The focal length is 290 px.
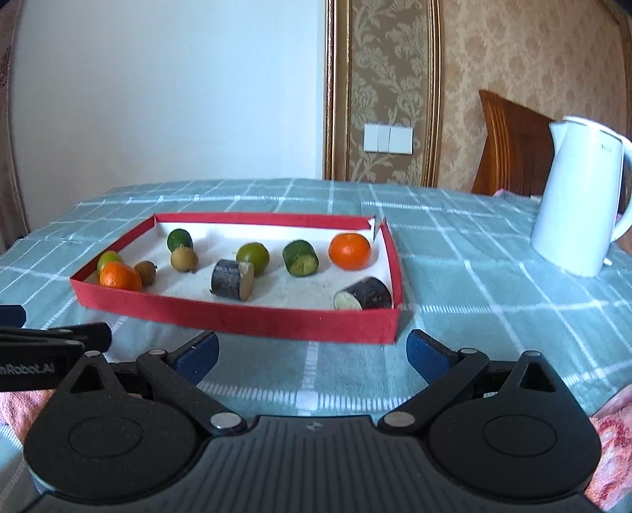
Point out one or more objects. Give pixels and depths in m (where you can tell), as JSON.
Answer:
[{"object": "red tray", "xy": [237, 322], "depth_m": 0.215}, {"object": "wooden headboard", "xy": [510, 146], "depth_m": 0.890}, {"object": "white kettle", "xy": [575, 201]}]

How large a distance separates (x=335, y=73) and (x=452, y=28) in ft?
1.838

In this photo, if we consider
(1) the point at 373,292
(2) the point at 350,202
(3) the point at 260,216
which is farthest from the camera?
(2) the point at 350,202

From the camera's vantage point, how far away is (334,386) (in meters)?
0.184

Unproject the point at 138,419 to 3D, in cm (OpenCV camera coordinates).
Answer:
(-3.8, 3.4, 4.9)

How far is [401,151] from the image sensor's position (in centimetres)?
90.5

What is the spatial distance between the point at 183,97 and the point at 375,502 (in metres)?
1.025

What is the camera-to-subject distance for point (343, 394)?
0.178m

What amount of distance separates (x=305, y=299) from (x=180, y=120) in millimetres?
843

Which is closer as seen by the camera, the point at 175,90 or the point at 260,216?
the point at 260,216

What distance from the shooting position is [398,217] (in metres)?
0.477

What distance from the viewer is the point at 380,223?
358mm

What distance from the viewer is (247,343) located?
21.8cm

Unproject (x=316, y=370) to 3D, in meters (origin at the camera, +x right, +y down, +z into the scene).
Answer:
(0.002, 0.074, 0.196)

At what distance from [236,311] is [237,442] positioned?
16.6 centimetres

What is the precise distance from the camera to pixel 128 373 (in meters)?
0.075

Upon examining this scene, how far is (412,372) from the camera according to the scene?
0.194m

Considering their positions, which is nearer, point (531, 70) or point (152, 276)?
point (152, 276)
